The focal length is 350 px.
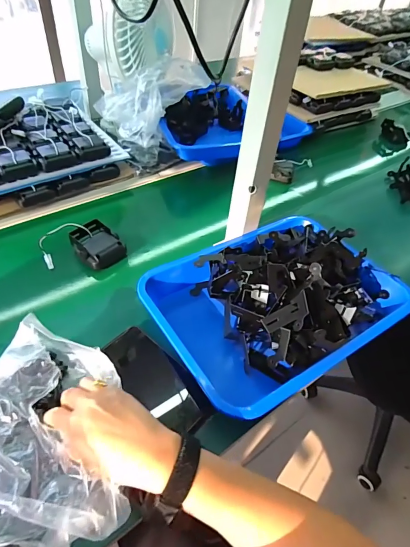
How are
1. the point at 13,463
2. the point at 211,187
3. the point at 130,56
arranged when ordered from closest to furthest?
the point at 13,463 < the point at 130,56 < the point at 211,187

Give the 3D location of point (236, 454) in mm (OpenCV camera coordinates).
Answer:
(105, 596, 1155)

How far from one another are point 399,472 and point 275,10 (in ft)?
4.096

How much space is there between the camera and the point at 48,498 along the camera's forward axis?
0.987 feet

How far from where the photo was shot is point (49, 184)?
67.4 centimetres

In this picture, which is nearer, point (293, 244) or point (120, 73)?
point (293, 244)

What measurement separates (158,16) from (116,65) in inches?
5.96

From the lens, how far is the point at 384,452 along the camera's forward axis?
3.586 feet

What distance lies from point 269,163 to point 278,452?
99.7cm

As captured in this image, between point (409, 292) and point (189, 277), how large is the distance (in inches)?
13.33

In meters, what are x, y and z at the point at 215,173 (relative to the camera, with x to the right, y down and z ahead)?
(0.026, -0.245, 0.862)

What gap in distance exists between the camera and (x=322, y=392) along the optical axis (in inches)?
49.15

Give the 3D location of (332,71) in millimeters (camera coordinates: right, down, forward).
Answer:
(407, -645, 1120)

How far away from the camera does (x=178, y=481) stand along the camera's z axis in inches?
12.21

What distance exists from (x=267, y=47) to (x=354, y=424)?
114.8 centimetres

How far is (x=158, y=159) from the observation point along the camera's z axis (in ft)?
2.641

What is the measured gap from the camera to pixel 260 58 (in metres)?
0.440

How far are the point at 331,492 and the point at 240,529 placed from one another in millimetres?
946

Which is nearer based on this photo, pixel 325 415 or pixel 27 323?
pixel 27 323

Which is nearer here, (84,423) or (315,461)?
(84,423)

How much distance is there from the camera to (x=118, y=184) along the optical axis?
30.89 inches

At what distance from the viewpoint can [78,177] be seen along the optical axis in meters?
0.719

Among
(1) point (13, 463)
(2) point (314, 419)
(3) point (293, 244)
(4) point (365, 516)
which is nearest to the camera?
(1) point (13, 463)
